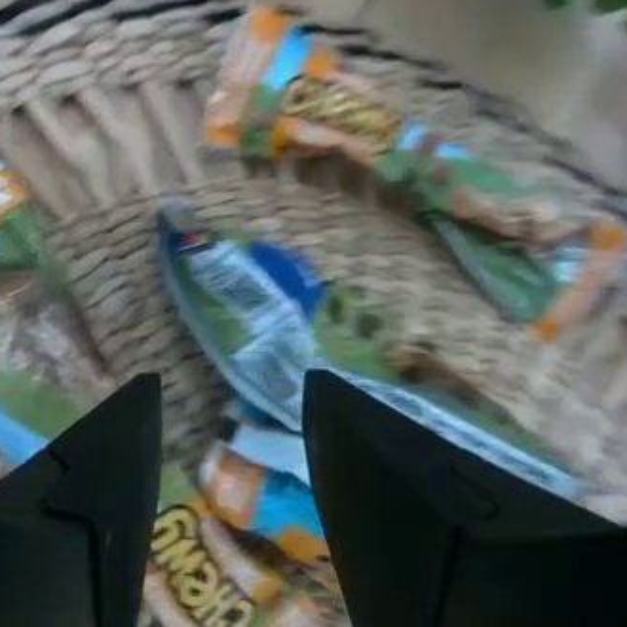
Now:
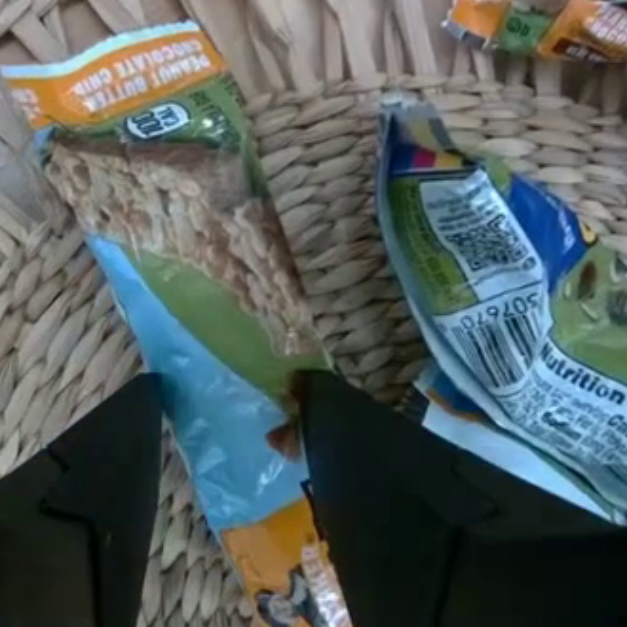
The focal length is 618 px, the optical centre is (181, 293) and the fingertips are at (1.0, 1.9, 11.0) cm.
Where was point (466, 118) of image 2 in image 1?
[229, 208]
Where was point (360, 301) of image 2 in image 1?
[177, 357]
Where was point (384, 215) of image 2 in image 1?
[174, 286]
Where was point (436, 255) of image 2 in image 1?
[215, 307]
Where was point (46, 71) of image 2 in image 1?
out of view
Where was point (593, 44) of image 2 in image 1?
[300, 145]
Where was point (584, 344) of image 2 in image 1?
[343, 356]
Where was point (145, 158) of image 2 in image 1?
out of view
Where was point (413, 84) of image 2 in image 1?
[187, 189]
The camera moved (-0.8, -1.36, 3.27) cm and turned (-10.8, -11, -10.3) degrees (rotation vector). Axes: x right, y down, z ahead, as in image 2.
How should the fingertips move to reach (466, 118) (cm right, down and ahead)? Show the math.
Match in image 1: (229, 208)
Lens distortion: small
Corrected for the turn = (229, 208) rotated by (10.8, 11, 10.3) degrees = (383, 102)
Shift in x = 383 - 466 = -83 px
Pixels from centre = 383 - 181 = 202 px
Depth = (focal length · move right - pixels from centre · move ahead) / shift = (618 · (-0.8) - 202 · 3.27) / (-83) = (-494.4 - 660.54) / (-83) = -1154.94 / (-83) = 13.9 cm
Right of the camera = (x - centre x) · depth / focal length = (466 - 181) · 13.9 / 618 = 6.4 cm
Down from the camera = (y - centre y) · depth / focal length = (118 - 293) · 13.9 / 618 = -3.9 cm
Offset = (right, down, depth) - fingertips = (6.4, -3.9, 13.9) - (1.0, 1.9, 11.0) = (5.4, -5.8, 2.9) cm
Would closing now pinch that exact spot? no
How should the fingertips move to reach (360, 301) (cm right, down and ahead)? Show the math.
Match in image 1: (177, 357)
Lens distortion: small
Corrected for the turn = (177, 357) rotated by (10.8, 11, 10.3) degrees = (296, 250)
Shift in x = 296 - 360 = -64 px
Pixels from centre = 296 - 181 = 115 px
Depth = (focal length · move right - pixels from centre · move ahead) / shift = (618 · (-0.8) - 115 · 3.27) / (-64) = (-494.4 - 376.05) / (-64) = -870.45 / (-64) = 13.6 cm
Right of the camera = (x - centre x) · depth / focal length = (360 - 181) · 13.6 / 618 = 3.9 cm
Down from the camera = (y - centre y) · depth / focal length = (301 - 293) · 13.6 / 618 = 0.2 cm
Offset = (right, down, depth) - fingertips = (3.9, 0.2, 13.6) - (1.0, 1.9, 11.0) = (2.9, -1.7, 2.6) cm
Would closing now pinch that exact spot? no
